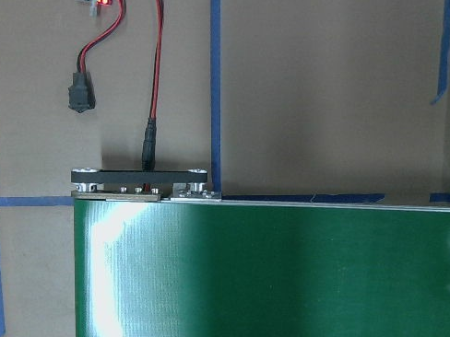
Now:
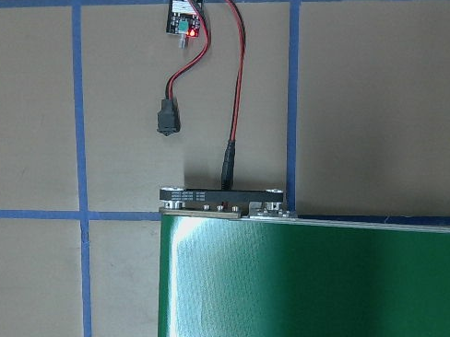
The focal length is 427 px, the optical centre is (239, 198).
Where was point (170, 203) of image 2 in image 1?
[82, 185]
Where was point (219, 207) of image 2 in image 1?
[138, 189]
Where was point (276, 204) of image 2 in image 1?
[199, 185]
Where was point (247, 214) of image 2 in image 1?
[168, 196]
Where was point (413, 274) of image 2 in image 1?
[337, 252]
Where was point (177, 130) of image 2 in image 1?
[91, 106]
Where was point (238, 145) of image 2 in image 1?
[159, 122]
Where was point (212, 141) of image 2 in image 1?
[131, 118]
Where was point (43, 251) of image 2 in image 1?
out of view
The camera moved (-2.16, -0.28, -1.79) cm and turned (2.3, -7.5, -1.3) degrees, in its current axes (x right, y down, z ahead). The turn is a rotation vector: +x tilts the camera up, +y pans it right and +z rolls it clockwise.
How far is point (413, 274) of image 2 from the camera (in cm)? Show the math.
In image 1: (337, 252)
Lens distortion: small
Corrected for the turn = (337, 252) rotated by (-2.3, 7.5, 1.3) degrees = (397, 275)
Parallax in x = 397 - 413 = -16 px
Pixels from centre = 397 - 239 = 158 px
Depth = (focal length * move right - pixels from centre * move ahead) / parallax = (427 * (-2.16) - 158 * (-1.79)) / (-16) = (-922.32 - (-282.82)) / (-16) = -639.5 / (-16) = 40.0 cm
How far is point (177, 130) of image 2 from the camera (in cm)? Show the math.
In image 1: (91, 106)
Lens distortion: small
Corrected for the turn = (91, 106) rotated by (-2.3, 7.5, 1.3) degrees = (154, 124)
Parallax in x = 154 - 177 = -23 px
Pixels from centre = 154 - 239 = -85 px
Depth = (focal length * move right - pixels from centre * move ahead) / parallax = (427 * (-2.16) - (-85) * (-1.79)) / (-23) = (-922.32 - 152.15) / (-23) = -1074.47 / (-23) = 46.7 cm
